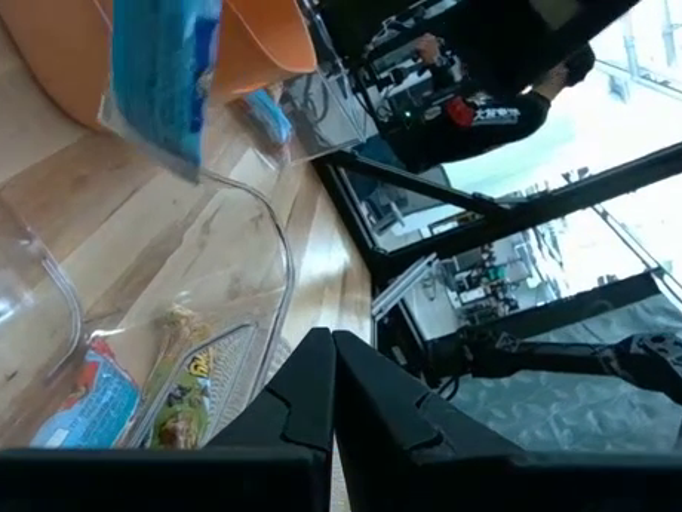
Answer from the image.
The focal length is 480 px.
Question: Up or down, and how much, to bring the fingers in line with the orange bin at x=58, y=28 in the wrist camera picture? Measure in centimeters.
Answer: up 8.7

Question: Would you say the orange bin at x=58, y=28 is left or right of the gripper?
Answer: left

Question: Determine the axial distance between the fingertips and the orange bin at x=58, y=28. Measure in centimeters. Number only.
Answer: 15.8

